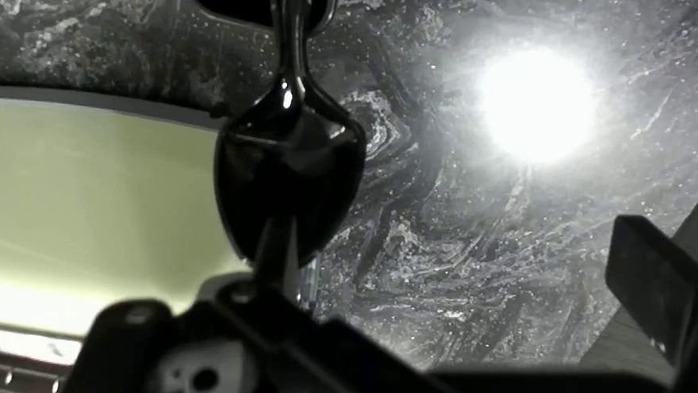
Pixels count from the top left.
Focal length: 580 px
Question: What's the z-distance of point <280, 142> from the camera? Measure in cm.
Answer: Roughly 21.4 cm

Question: What's the z-distance of the spoon located at <290, 164> from the camera? Measure in cm.
Answer: Roughly 21.3 cm

Question: What's the z-distance of point <378, 211> from the camera? Measure in cm.
Answer: Roughly 39.9 cm

Question: What's the z-distance of point <650, 226> from the camera? Measure in cm.
Answer: Roughly 14.7 cm

Question: What's the z-distance of point <563, 90> from the camera? Measure in cm.
Answer: Roughly 33.6 cm

Question: What's the z-distance of point <287, 233> from the camera? Measure in cm.
Answer: Roughly 14.4 cm

